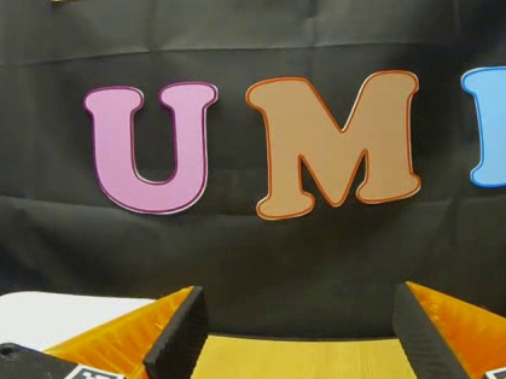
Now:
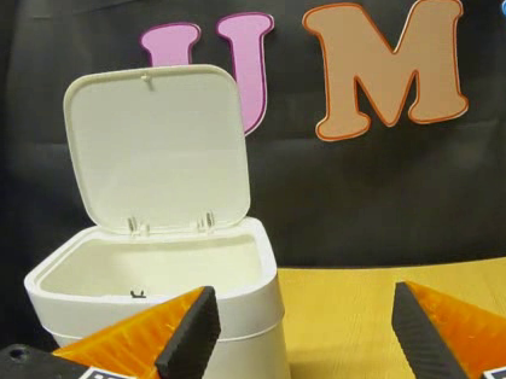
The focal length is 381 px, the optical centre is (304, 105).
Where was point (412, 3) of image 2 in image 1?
[365, 77]
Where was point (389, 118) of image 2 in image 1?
[335, 198]
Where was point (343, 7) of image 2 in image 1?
[291, 82]
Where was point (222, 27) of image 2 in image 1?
[165, 95]
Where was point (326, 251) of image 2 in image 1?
[265, 325]
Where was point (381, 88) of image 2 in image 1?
[326, 168]
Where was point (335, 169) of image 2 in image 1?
[277, 246]
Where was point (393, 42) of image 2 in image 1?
[341, 120]
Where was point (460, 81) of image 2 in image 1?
[413, 160]
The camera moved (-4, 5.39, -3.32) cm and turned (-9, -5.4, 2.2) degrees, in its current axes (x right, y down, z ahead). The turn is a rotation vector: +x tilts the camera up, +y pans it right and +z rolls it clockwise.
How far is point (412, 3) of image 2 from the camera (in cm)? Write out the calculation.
In image 1: (365, 77)
Lens distortion: too large to triangulate
Depth by eye ~ 71.2 cm
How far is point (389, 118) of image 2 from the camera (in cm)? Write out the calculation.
In image 1: (335, 198)
Lens distortion: too large to triangulate
Depth by eye ~ 73.5 cm
